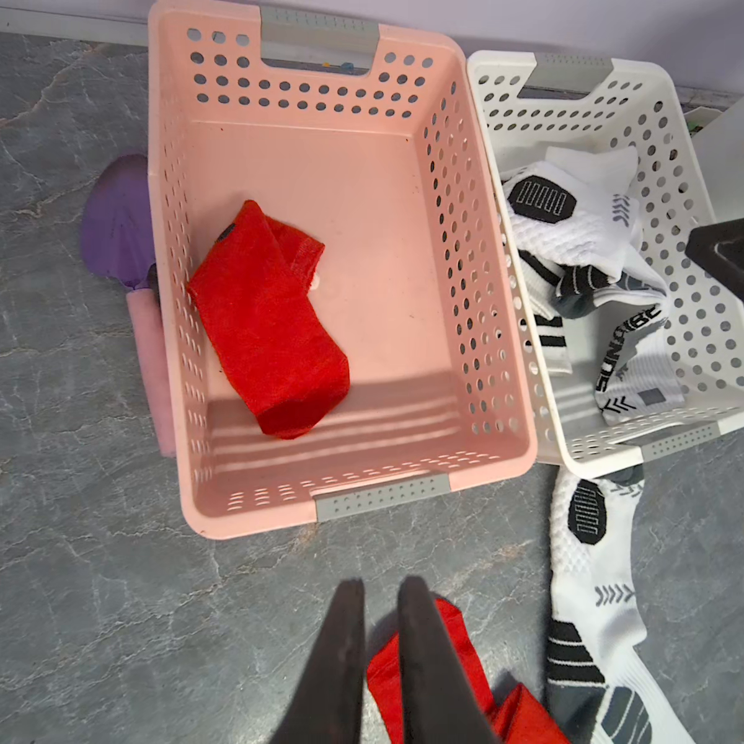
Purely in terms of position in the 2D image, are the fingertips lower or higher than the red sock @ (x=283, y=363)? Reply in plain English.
In the 2D image, the fingertips appear lower than the red sock @ (x=283, y=363).
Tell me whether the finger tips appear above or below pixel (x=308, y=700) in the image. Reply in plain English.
The finger tips appear above pixel (x=308, y=700) in the image.
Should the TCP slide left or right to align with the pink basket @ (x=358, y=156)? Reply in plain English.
In this image, the pink basket @ (x=358, y=156) sits on the gripper's left.
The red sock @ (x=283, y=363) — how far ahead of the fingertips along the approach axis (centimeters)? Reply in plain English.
The forward offset of the red sock @ (x=283, y=363) from the gripper's fingertips along the tool axis is 19.6 cm.
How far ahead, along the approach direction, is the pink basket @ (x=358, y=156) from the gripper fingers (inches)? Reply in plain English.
The approach depth from the fingertips to the pink basket @ (x=358, y=156) is about 13.1 in.
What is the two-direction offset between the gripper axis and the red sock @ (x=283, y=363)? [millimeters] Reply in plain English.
In the gripper's own frame, pointing the fingers straight at the red sock @ (x=283, y=363) calls for a shift of 61 mm left and 40 mm down.
